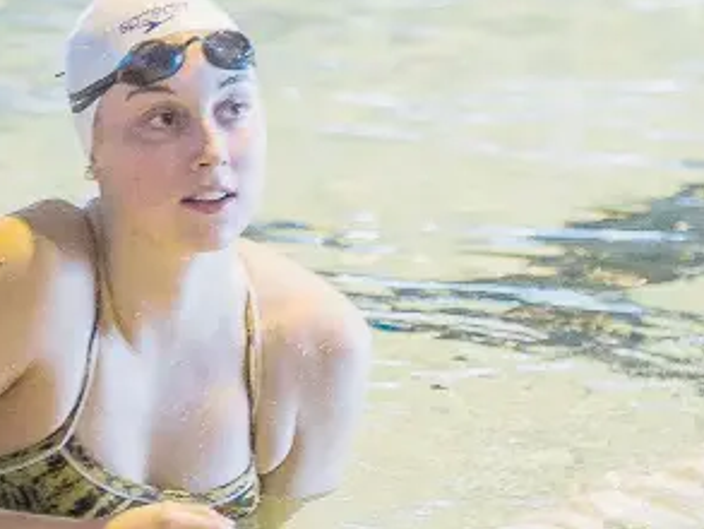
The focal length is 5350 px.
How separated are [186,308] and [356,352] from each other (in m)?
0.47

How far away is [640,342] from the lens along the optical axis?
12.1 m

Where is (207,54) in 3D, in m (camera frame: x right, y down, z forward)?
(-0.22, -0.32, 8.15)

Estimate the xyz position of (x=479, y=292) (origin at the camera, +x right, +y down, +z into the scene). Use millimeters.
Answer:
(305, 66, 12832)

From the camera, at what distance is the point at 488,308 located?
12.6 metres

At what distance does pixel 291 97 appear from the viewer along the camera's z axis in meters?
16.7

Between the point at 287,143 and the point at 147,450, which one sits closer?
the point at 147,450

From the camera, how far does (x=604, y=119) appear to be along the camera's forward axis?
637 inches

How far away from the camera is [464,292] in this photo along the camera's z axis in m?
12.8

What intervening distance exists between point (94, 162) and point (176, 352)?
373 mm

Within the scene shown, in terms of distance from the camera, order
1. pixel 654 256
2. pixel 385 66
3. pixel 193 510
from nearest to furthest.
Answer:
pixel 193 510
pixel 654 256
pixel 385 66

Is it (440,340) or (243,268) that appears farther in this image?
(440,340)

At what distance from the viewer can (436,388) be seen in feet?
37.6

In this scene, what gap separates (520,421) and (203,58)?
308cm

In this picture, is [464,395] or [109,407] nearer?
[109,407]

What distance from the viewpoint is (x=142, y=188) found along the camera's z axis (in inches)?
317

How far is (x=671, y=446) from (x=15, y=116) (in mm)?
5641

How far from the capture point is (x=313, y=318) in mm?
8762

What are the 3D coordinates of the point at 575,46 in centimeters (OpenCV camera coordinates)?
(75, -73, 1792)

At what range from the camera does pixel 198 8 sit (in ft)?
27.2

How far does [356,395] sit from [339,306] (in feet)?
0.65

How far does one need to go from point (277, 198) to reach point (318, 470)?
210 inches

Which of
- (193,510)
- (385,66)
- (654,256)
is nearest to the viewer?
(193,510)
